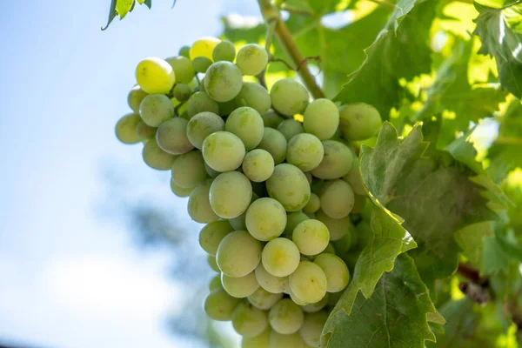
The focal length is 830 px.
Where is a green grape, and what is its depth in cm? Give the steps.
Location: (289, 187)
Opposite edges: (276, 165), (301, 207)
Apparent size = √((301 - 276)² + (207 - 165)²) = 49 px
Real size ≈ 2.0 cm
Depth = focal length · real size / apparent size = 830 · 2.0 / 49 = 33.9 cm
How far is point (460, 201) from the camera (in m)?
0.397
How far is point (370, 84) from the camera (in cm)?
41.2
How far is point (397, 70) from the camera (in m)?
0.432
